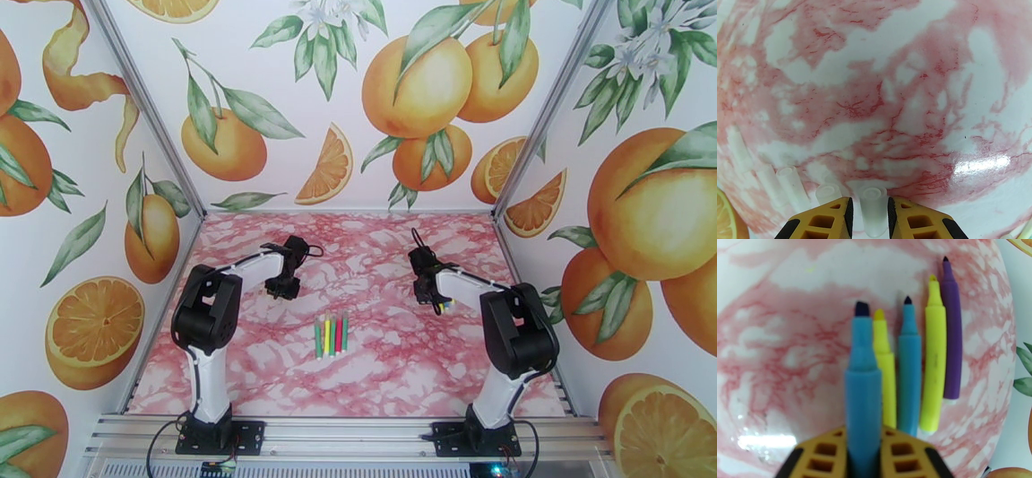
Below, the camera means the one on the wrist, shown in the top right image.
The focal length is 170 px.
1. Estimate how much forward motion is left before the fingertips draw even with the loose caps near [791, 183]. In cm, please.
1.5cm
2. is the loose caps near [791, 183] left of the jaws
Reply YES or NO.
YES
